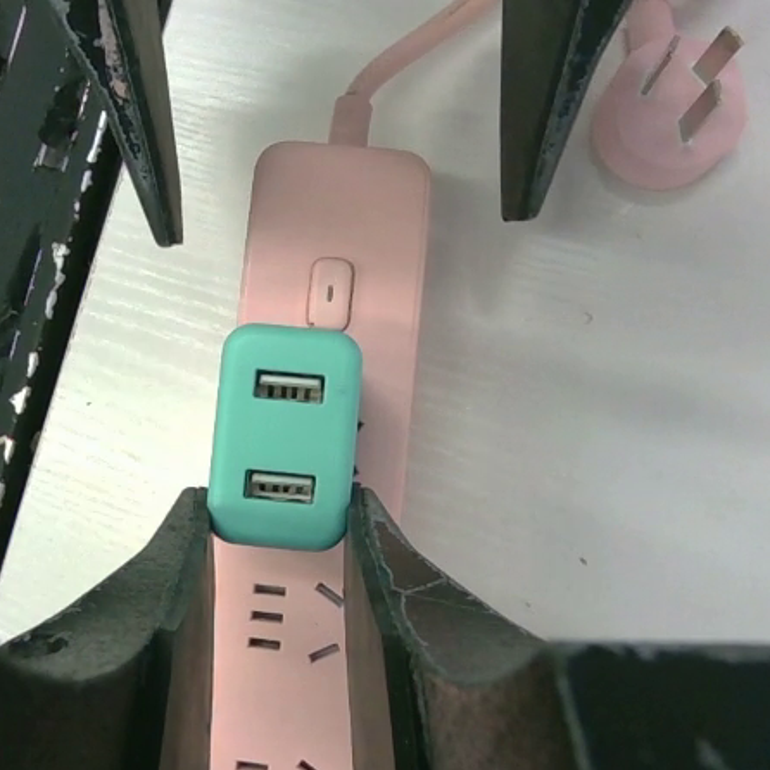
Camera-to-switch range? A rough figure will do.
~175 mm
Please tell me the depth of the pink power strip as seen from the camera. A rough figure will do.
~178 mm
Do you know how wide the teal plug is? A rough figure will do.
~25 mm
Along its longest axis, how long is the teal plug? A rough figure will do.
~39 mm
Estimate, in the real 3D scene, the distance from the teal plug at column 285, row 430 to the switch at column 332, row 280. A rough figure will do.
~56 mm
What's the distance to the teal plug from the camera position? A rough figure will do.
~132 mm
